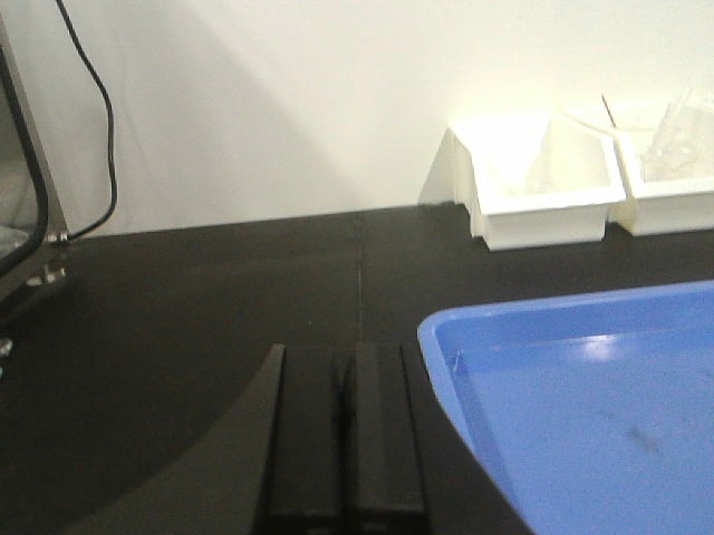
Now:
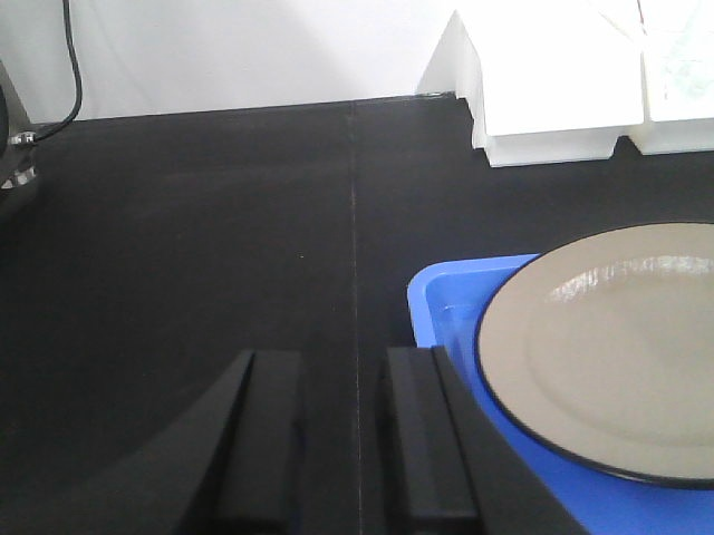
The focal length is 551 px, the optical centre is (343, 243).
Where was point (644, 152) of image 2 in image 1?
[634, 233]
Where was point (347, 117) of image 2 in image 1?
[355, 221]
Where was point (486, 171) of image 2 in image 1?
[486, 254]
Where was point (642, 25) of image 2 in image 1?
[614, 126]
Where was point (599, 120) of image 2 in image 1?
[585, 200]
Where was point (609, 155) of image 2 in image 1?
[601, 236]
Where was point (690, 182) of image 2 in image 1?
[680, 253]
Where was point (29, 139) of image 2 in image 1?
[64, 238]
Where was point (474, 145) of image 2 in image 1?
[473, 234]
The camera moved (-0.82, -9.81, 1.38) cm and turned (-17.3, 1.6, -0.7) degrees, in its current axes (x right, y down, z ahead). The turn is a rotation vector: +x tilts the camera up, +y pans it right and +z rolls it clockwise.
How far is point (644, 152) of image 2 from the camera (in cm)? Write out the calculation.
In image 1: (634, 233)
Lens distortion: small
Corrected for the turn = (634, 233) rotated by (17.3, -1.6, 0.7) degrees = (630, 66)
Shift in y = 66 - 152 = -86 px
Pixels from centre = 66 - 243 = -177 px
Depth = (focal length × move down - pixels from centre × move ahead) / shift = (551 × (-9.81) - (-177) × 1.38) / (-86) = (-5405.31 - (-244.26)) / (-86) = -5161.05 / (-86) = 60.0 cm
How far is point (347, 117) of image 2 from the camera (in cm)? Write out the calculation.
In image 1: (355, 221)
Lens distortion: small
Corrected for the turn = (355, 221) rotated by (17.3, -1.6, 0.7) degrees = (341, 47)
Shift in y = 47 - 117 = -70 px
Pixels from centre = 47 - 243 = -196 px
Depth = (focal length × move down - pixels from centre × move ahead) / shift = (551 × (-9.81) - (-196) × 1.38) / (-70) = (-5405.31 - (-270.48)) / (-70) = -5134.83 / (-70) = 73.4 cm
